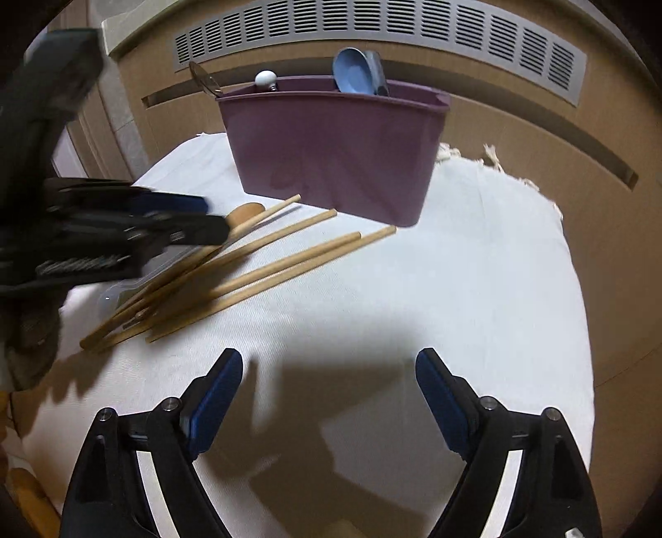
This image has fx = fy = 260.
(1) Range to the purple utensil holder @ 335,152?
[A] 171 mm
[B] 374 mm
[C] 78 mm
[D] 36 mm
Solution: A
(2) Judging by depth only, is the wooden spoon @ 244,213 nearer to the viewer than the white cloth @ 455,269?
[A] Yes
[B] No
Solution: B
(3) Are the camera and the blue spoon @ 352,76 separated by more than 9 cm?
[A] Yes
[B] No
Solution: A
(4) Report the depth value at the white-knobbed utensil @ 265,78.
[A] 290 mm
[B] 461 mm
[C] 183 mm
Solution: C
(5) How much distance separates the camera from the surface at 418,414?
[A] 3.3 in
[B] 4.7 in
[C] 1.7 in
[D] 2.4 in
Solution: B
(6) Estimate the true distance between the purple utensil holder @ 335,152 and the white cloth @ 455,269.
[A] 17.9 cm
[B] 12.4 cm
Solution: B
